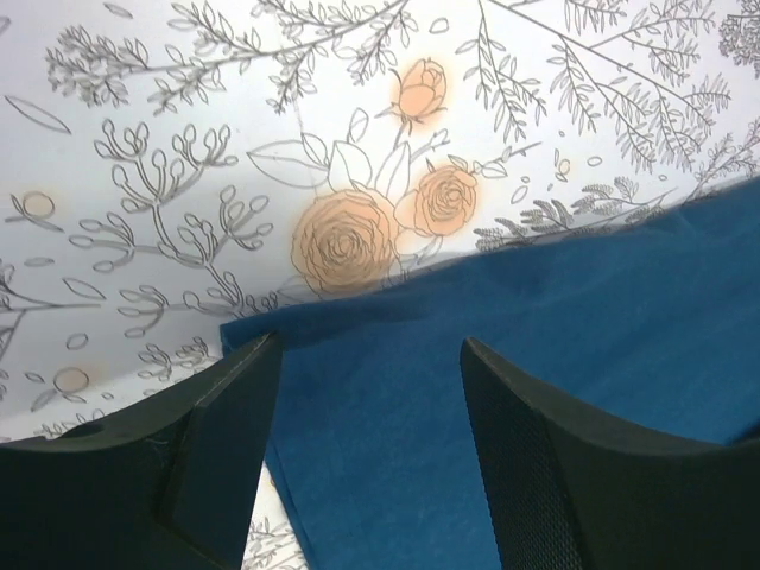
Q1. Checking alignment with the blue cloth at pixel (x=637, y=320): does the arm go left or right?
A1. right

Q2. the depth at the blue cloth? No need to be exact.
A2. 247mm

